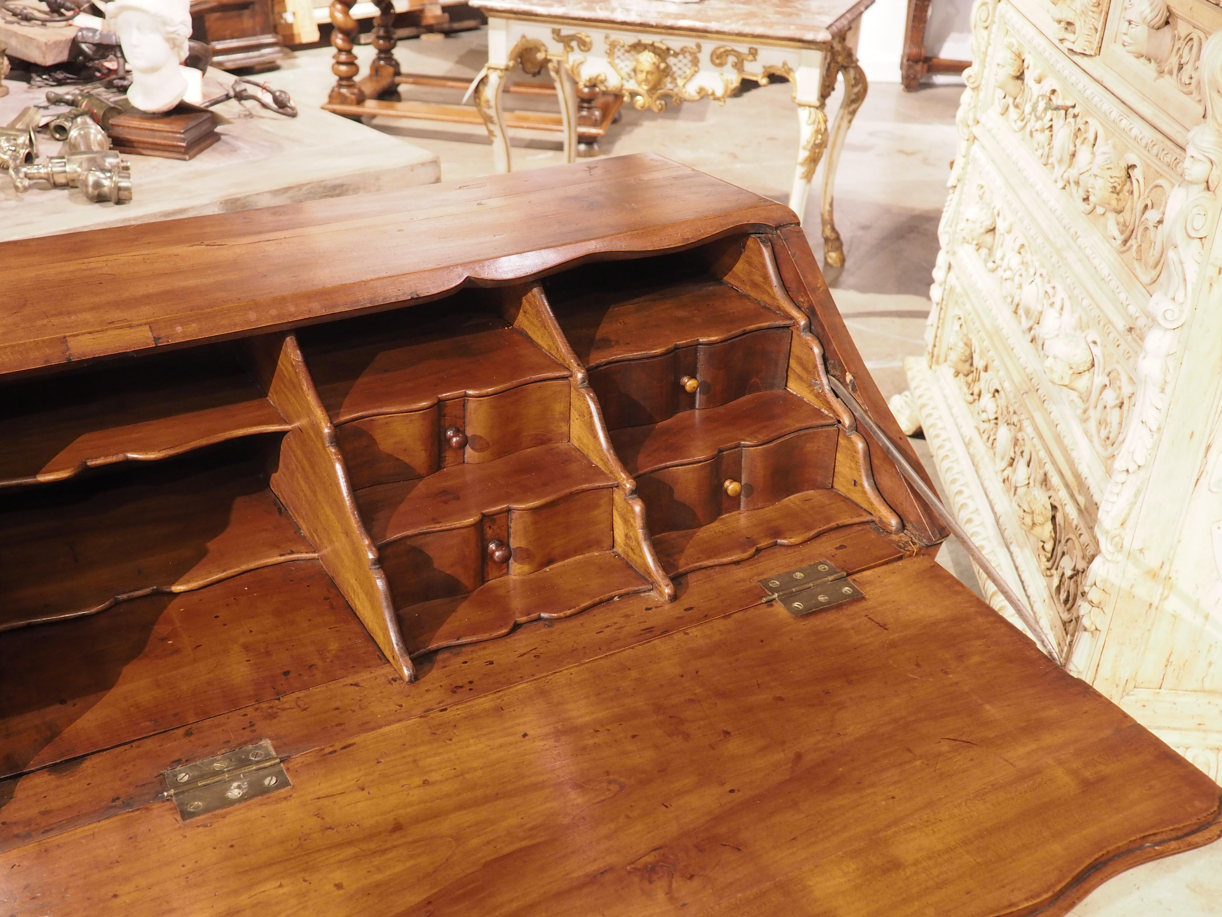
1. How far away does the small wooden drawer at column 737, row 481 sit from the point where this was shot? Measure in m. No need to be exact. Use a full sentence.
The small wooden drawer at column 737, row 481 sits 1.38 m from the camera.
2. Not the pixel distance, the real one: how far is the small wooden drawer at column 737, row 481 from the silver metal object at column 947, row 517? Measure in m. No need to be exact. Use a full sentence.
The real-world distance between the small wooden drawer at column 737, row 481 and the silver metal object at column 947, row 517 is approximately 0.17 m.
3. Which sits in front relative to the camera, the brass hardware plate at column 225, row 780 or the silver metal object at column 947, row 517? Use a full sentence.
The nearer to the camera, of the brass hardware plate at column 225, row 780 and the silver metal object at column 947, row 517, is the brass hardware plate.
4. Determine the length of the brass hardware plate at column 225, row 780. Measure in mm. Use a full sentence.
Measured end to end, the brass hardware plate at column 225, row 780 is approximately 80 mm.
